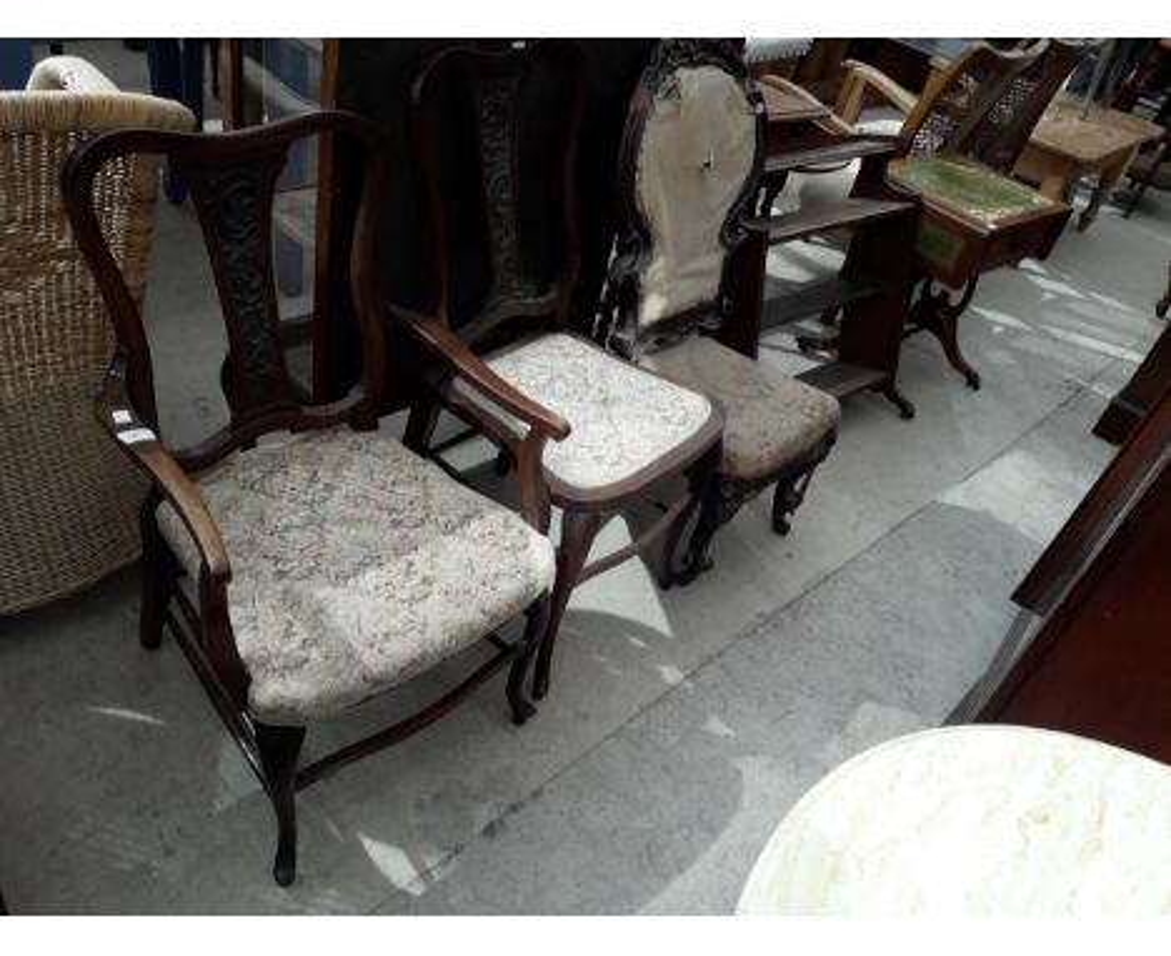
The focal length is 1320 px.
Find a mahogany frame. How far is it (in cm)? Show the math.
Pixel: (251, 411)
Edges: (198, 133), (288, 877)
Apparent span = √((288 - 198)² + (877 - 133)²) = 749 px
Actual span ≈ 99.4 cm
Distance from the camera = focal length · actual span / apparent span = 1320 · 99.4 / 749 = 175.2 cm
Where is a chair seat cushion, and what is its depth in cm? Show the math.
Pixel: (354, 569)
Edges: (178, 559), (549, 574)
Apparent span = √((549 - 178)² + (574 - 559)²) = 371 px
Actual span ≈ 50.3 cm
Distance from the camera = focal length · actual span / apparent span = 1320 · 50.3 / 371 = 179.0 cm
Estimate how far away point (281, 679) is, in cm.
161.7
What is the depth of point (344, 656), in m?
1.650
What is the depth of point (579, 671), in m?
2.245
